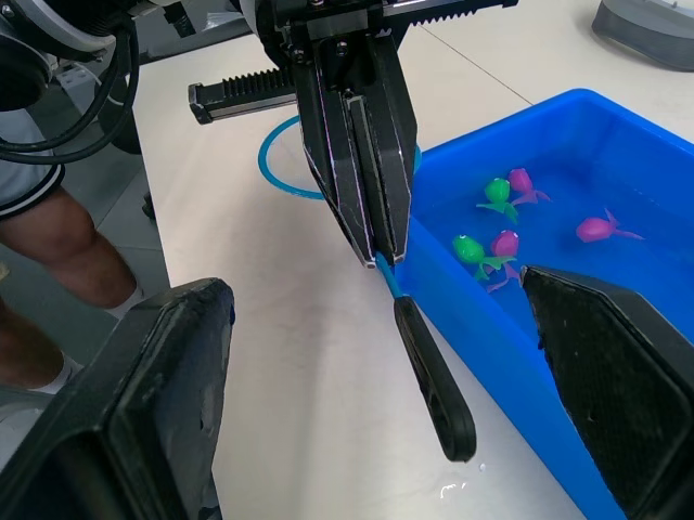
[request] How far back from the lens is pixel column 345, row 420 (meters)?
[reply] 0.253 m.
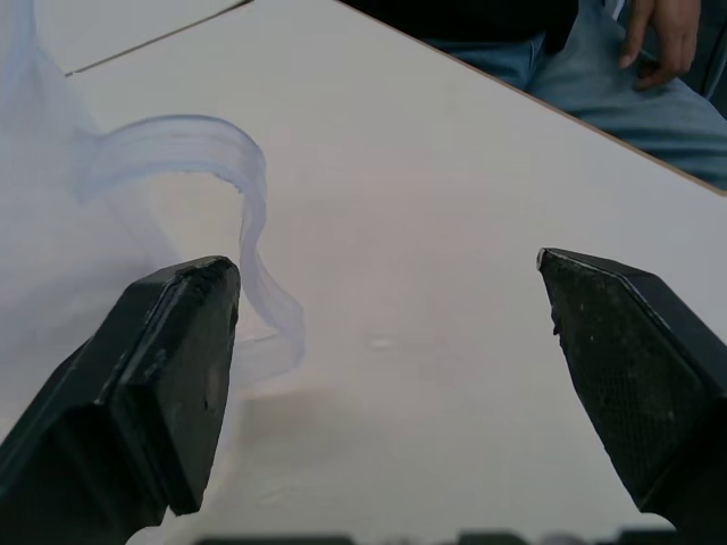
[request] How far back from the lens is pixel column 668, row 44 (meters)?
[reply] 0.557 m.
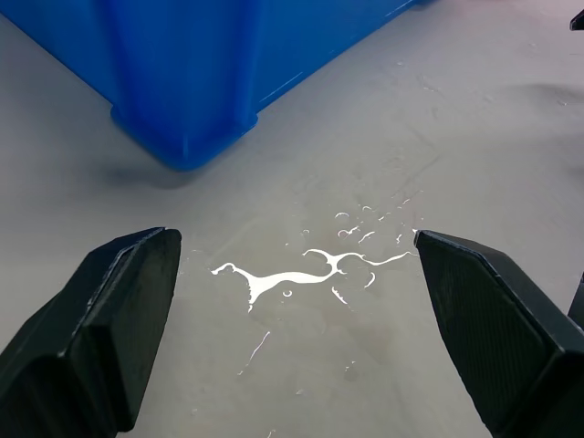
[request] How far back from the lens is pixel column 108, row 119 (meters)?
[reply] 0.154 m.
